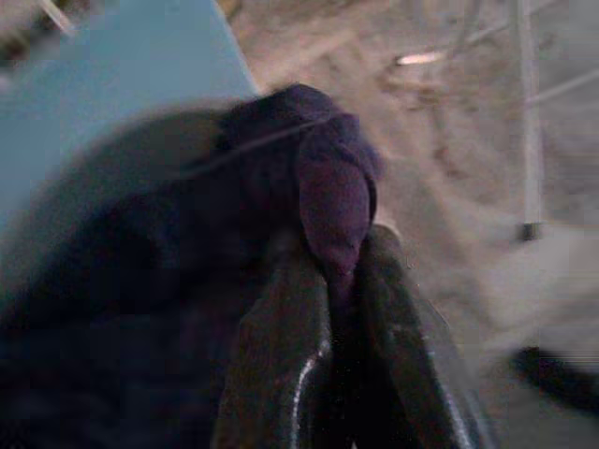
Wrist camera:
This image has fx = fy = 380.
How far into the scene is pixel (420, 316), counting from the camera?
Maybe 6.2cm.
How far into the scene is pixel (457, 250), counting from the camera?
Maybe 80.4cm.
How far into the scene is pixel (363, 326), counting from the camera?
Maybe 6.4cm.
How far into the scene is pixel (289, 339), counting from the camera?
Maybe 5.8cm.
